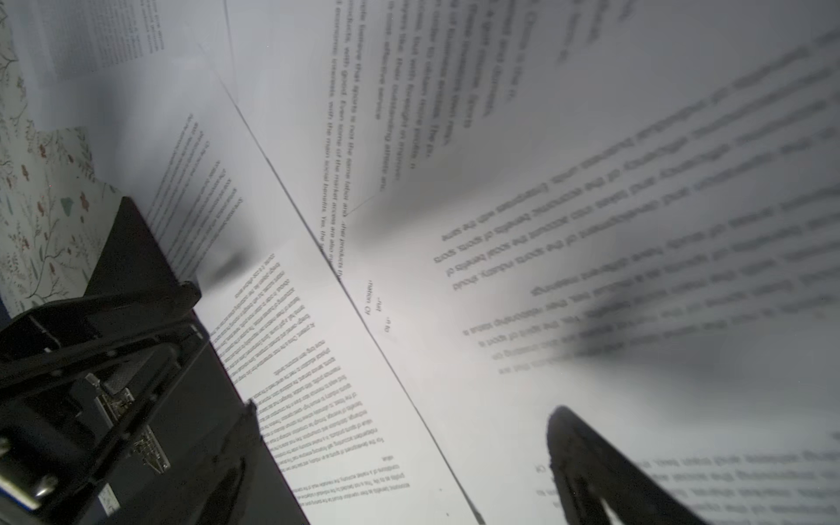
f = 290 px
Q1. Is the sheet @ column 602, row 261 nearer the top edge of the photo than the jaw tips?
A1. yes

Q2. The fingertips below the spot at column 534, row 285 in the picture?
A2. yes

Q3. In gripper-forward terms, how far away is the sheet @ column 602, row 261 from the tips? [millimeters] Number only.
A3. 25

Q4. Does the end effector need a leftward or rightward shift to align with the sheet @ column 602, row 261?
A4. right

